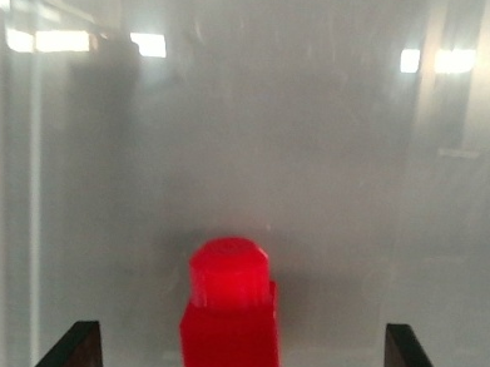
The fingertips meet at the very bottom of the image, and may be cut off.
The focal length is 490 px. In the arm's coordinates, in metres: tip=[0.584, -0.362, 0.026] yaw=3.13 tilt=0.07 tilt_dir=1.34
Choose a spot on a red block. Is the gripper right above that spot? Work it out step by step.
Red block: at (228, 326)
Where the gripper would land: (242, 353)
Error right in the image: about -0.002 m
Error up in the image: about 0.017 m
Image right, in the arm's axes = (cos(yaw), sin(yaw)) = (cos(3.13), sin(3.13)) = (-1.000, 0.012)
Image up, in the arm's axes = (-sin(yaw), cos(yaw)) = (-0.012, -1.000)
Move = error right * image right + error up * image up = -0.002 * (-1.000, 0.012) + 0.017 * (-0.012, -1.000) = (0.002, -0.017) m
Target = tip + move = (0.584, -0.362) + (0.002, -0.017) = (0.586, -0.379) m
Distance to move = sqrt(0.002^2 + (-0.017)^2) = 0.017 m
Lined up (within 0.02 m)? 0.017 < 0.02, so yes
